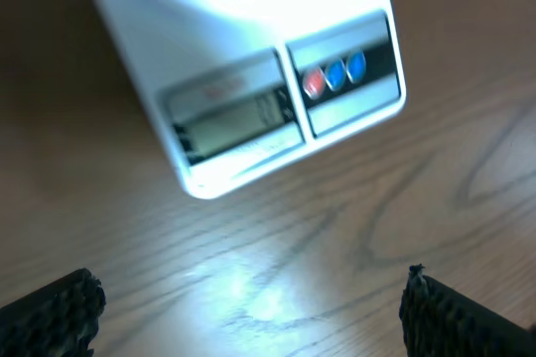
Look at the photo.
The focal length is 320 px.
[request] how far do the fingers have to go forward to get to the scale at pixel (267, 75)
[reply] Approx. 4.4 inches.
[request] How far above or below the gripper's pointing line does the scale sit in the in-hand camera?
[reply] 1.8 inches up.
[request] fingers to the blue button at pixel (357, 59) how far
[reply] Approx. 6.1 inches.
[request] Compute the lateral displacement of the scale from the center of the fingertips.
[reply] 0.3 inches to the right.
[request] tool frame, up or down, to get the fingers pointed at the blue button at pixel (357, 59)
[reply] Up.
